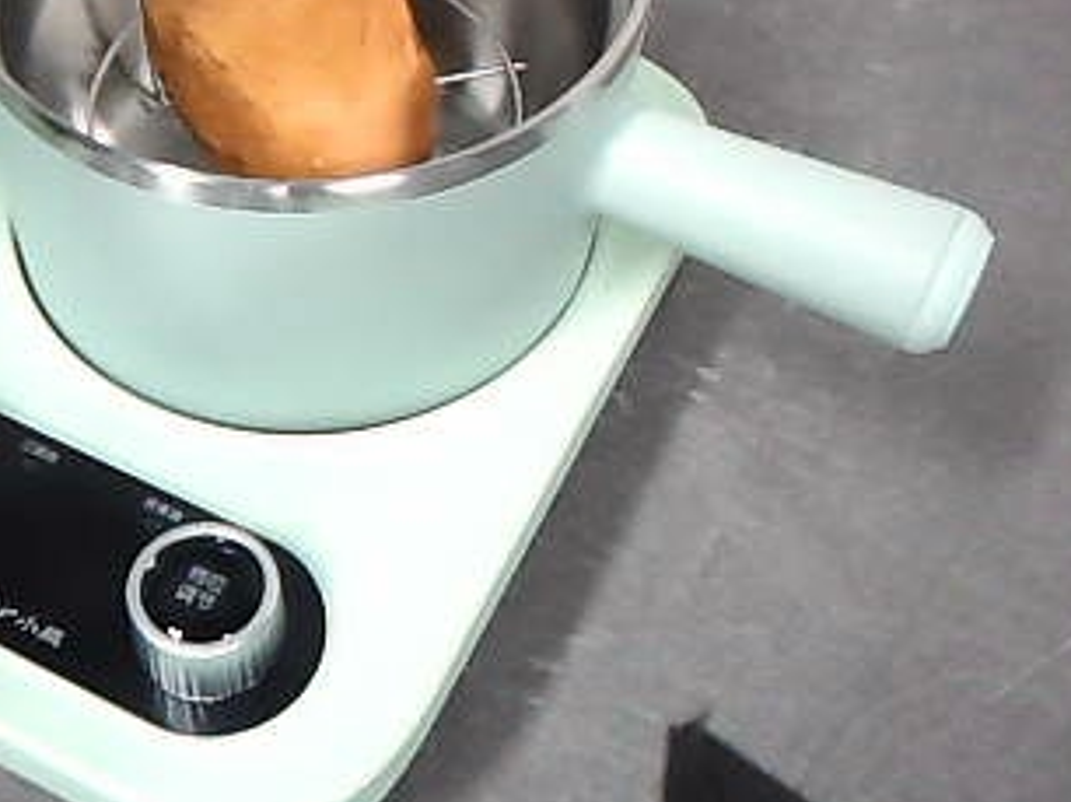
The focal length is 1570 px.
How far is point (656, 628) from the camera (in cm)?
41.2
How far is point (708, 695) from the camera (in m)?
0.40
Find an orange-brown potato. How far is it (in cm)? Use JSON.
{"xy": [281, 33], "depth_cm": 34.1}
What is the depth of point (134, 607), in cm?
33.2
